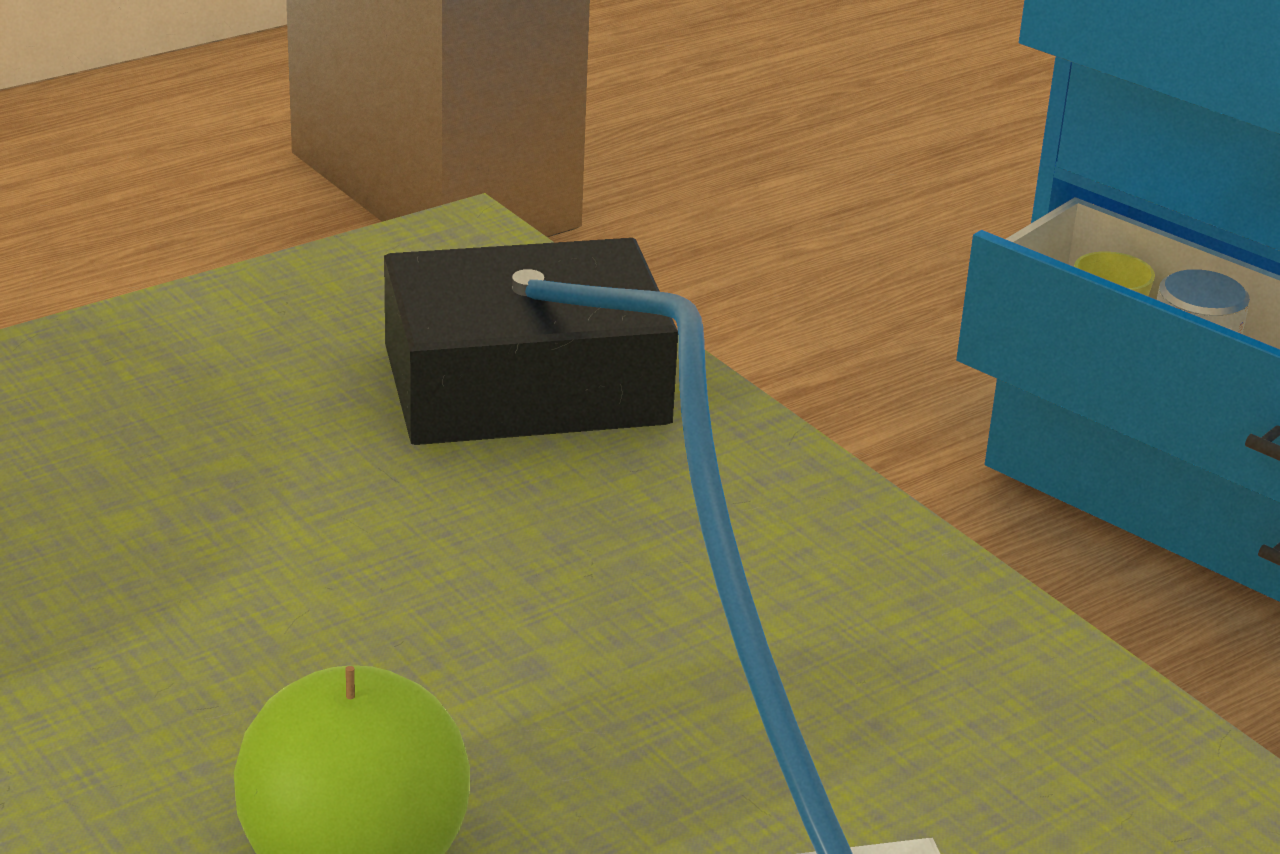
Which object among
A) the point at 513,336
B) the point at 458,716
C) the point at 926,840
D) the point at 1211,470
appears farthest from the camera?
the point at 1211,470

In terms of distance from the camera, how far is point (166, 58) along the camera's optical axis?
2.948 metres

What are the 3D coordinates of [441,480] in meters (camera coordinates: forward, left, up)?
(0.901, 0.074, -0.020)

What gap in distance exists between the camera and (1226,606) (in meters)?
2.085

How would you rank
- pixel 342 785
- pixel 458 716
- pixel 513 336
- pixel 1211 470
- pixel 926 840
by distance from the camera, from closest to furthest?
1. pixel 926 840
2. pixel 342 785
3. pixel 458 716
4. pixel 513 336
5. pixel 1211 470

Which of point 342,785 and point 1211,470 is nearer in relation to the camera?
point 342,785

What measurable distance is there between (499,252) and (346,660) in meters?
0.216

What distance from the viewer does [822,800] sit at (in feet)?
1.841

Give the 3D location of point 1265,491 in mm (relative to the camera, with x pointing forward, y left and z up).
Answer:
(1938, -502, -52)

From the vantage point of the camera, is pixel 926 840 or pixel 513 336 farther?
pixel 513 336

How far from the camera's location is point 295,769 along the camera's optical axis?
2.225 ft

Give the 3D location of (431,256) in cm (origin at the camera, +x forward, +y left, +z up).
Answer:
(95.4, 8.2, 6.7)

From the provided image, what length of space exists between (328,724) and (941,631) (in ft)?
0.807

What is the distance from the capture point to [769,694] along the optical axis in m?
0.575

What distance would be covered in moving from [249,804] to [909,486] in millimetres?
1577

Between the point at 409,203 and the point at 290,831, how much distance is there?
190.2 cm

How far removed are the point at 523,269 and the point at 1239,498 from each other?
1240mm

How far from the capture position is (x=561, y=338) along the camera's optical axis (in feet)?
2.977

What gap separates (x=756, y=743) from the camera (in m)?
0.780

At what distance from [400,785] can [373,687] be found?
33mm

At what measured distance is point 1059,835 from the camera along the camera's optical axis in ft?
2.459

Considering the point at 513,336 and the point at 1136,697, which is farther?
the point at 513,336

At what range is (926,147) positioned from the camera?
283.2cm
